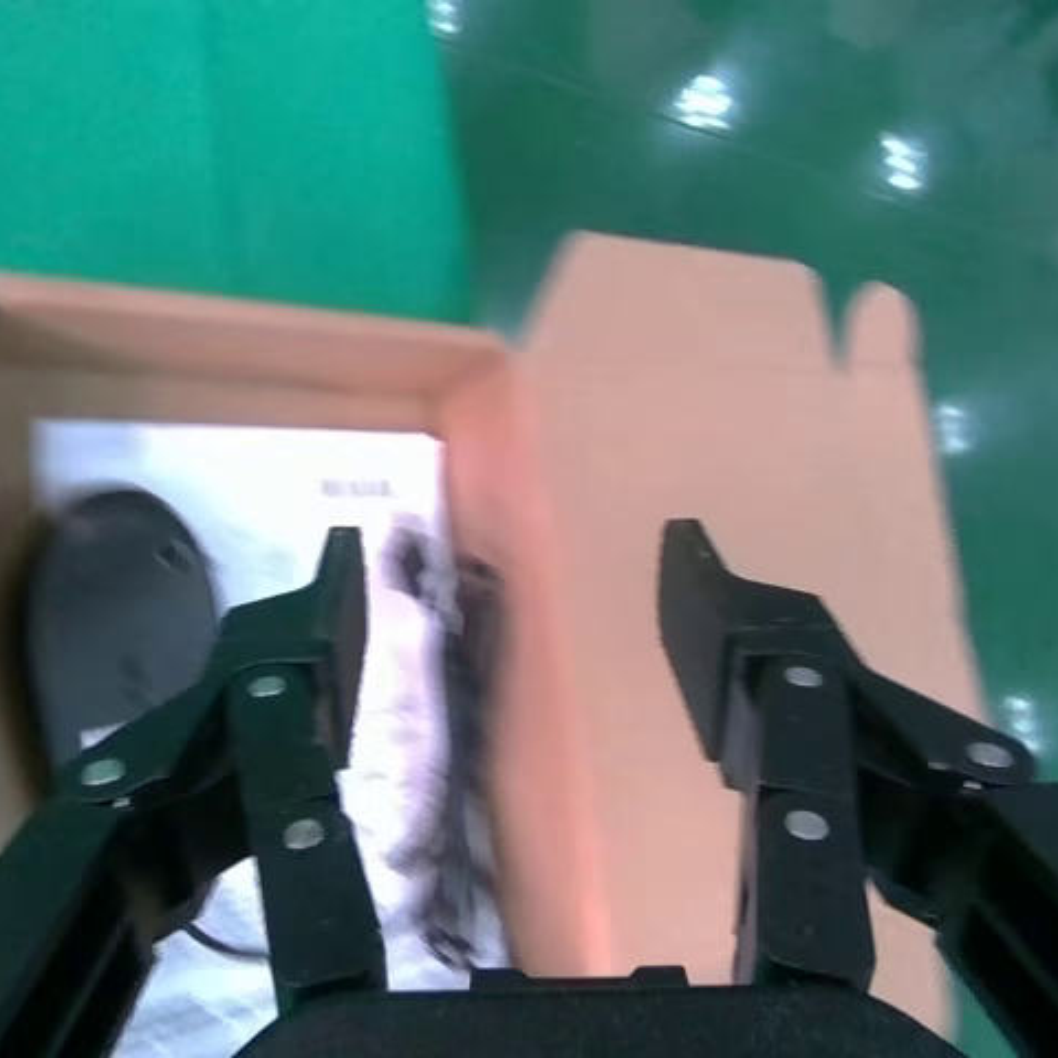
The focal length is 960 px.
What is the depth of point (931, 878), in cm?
10.6
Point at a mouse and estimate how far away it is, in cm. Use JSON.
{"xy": [113, 616], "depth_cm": 26.9}
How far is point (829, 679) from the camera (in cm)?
11.3
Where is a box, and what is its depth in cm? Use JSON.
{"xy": [225, 340], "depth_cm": 30.2}
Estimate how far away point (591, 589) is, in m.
0.396
